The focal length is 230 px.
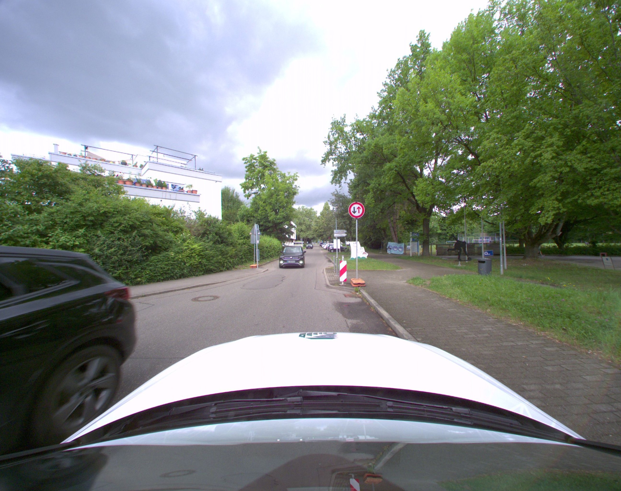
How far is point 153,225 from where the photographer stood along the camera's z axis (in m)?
9.51

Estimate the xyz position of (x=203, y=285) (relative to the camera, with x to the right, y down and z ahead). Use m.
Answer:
(-4.36, 1.59, 9.08)

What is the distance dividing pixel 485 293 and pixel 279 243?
80.4 feet

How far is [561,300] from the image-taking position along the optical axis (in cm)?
420

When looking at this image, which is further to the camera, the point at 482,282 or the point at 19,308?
the point at 482,282

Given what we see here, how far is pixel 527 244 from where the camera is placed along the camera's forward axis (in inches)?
745

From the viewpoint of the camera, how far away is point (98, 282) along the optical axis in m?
2.19

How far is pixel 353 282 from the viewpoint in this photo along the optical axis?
8.10 metres

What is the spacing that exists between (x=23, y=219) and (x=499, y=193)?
62.8 ft

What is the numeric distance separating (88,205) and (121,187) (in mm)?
2598

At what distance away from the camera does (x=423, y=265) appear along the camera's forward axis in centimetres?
1747

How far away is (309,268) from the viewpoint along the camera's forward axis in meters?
16.1

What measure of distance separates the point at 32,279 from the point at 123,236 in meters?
8.17

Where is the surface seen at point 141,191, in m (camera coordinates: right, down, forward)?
(-11.82, -3.55, 15.86)

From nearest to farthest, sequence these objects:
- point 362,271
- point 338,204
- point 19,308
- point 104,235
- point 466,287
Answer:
1. point 19,308
2. point 466,287
3. point 104,235
4. point 362,271
5. point 338,204

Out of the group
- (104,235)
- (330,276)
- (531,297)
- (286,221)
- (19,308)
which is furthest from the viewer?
(286,221)

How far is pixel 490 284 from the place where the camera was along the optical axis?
19.6ft

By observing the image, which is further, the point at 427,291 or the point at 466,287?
the point at 427,291

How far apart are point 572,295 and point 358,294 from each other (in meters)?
4.69

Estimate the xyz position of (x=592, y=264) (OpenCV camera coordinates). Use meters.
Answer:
(19.50, 1.39, 16.32)

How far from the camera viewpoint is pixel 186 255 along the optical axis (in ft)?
35.8

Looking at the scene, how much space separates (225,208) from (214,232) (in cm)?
2270

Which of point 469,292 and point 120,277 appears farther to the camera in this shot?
point 469,292
